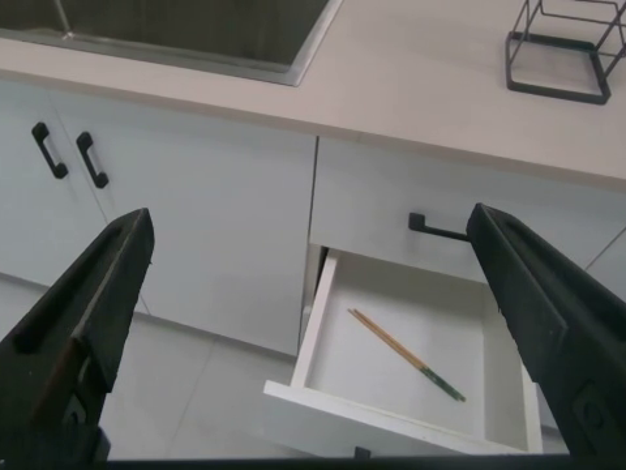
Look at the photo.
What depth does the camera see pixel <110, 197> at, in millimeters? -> 683 millimeters.
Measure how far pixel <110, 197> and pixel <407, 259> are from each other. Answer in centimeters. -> 48.9 centimeters.
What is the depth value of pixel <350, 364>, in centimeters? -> 72.8 centimeters.
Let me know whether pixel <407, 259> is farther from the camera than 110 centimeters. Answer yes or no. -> No.
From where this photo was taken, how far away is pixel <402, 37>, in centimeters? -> 64.1 centimeters.
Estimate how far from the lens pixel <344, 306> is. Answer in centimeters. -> 79.3 centimeters.
